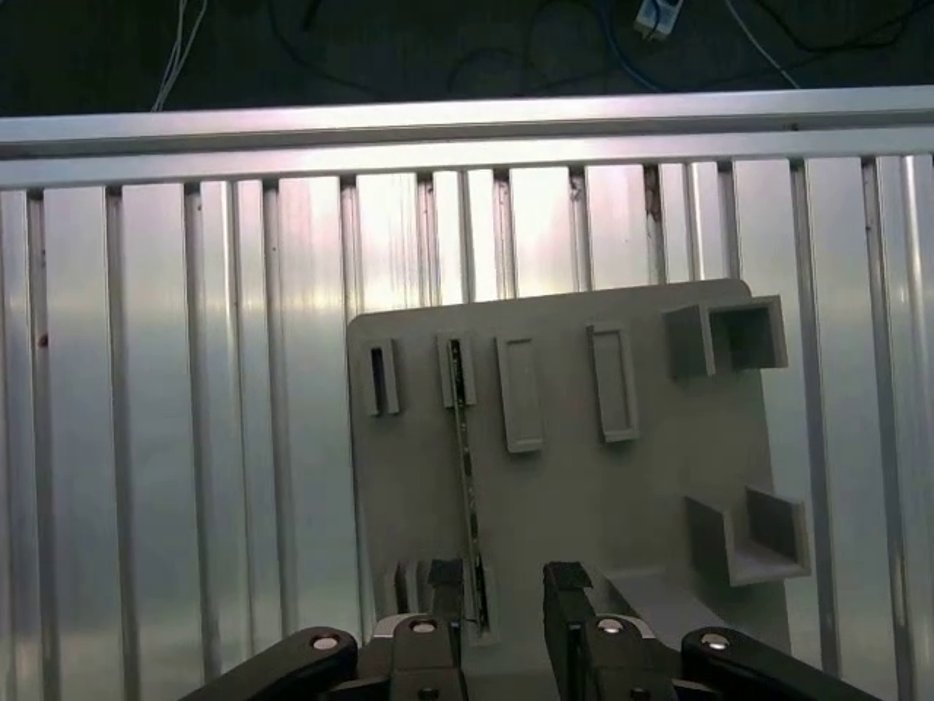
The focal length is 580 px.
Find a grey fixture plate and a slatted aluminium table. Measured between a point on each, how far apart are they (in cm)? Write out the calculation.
Grey fixture plate: at (628, 498), depth ≈ 29.0 cm
Slatted aluminium table: at (177, 380), depth ≈ 29.2 cm
Offset across the image ≈ 23.6 cm
Depth offset = 29.2 - 29.0 = 0.2 cm
Distance = sqrt(offset across the image^2 + depth offset^2) = sqrt(23.6^2 + 0.2^2) = 23.6 cm
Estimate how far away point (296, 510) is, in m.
0.29
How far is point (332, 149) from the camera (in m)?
0.30
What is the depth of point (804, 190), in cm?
30.9
